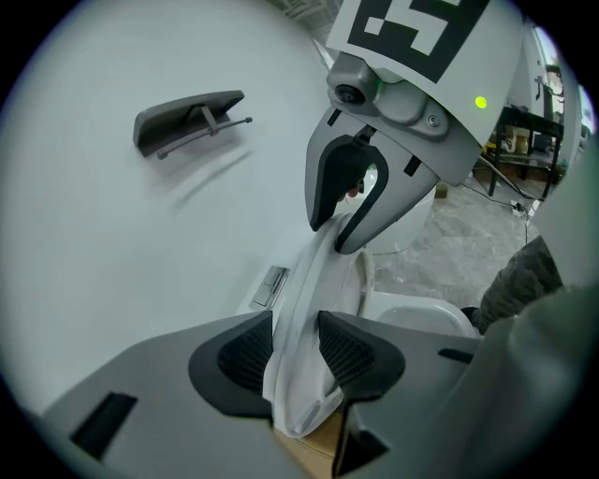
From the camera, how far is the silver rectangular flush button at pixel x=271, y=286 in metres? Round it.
0.23 metres
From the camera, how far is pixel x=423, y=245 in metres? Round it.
0.85 metres
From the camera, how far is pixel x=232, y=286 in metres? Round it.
0.37 metres
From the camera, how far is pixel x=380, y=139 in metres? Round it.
0.07 metres
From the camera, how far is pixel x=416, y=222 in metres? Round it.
0.71 metres
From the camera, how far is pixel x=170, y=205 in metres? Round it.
0.24 metres
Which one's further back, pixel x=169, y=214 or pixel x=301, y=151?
pixel x=301, y=151
